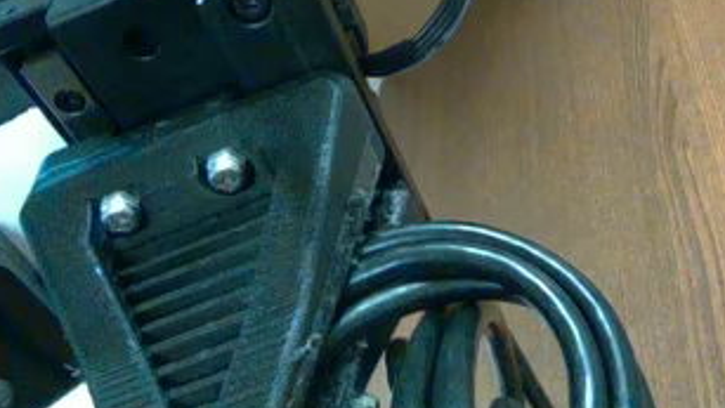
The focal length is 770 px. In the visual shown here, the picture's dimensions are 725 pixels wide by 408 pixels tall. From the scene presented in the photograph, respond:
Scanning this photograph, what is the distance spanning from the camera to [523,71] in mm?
749

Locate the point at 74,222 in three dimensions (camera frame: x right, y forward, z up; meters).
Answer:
(-0.050, 0.142, -0.003)

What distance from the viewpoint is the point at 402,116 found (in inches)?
38.17

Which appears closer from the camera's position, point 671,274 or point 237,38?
point 237,38

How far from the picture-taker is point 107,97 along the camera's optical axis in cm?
15.1

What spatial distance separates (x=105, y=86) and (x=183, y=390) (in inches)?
2.49

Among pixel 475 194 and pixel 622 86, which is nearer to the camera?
pixel 622 86

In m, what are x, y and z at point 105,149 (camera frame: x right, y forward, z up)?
(-0.049, 0.152, 0.011)

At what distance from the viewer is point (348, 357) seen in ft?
0.40

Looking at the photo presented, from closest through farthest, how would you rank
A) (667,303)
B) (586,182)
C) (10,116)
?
(10,116)
(667,303)
(586,182)

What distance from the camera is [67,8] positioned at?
144 millimetres

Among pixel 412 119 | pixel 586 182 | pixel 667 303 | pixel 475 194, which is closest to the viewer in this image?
pixel 667 303

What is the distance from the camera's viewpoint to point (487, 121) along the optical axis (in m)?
0.76

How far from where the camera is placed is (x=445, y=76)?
91.7 centimetres

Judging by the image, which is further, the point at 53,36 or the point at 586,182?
the point at 586,182

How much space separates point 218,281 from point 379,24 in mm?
952

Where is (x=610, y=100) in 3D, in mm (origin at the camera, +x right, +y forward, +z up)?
(200, 598, 84)

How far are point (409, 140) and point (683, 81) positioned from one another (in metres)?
0.42

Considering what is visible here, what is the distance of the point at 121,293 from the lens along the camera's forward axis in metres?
0.13

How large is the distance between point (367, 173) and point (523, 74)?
0.64m

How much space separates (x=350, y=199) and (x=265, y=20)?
0.117 feet

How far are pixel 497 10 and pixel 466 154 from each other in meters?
0.21

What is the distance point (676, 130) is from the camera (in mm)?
514
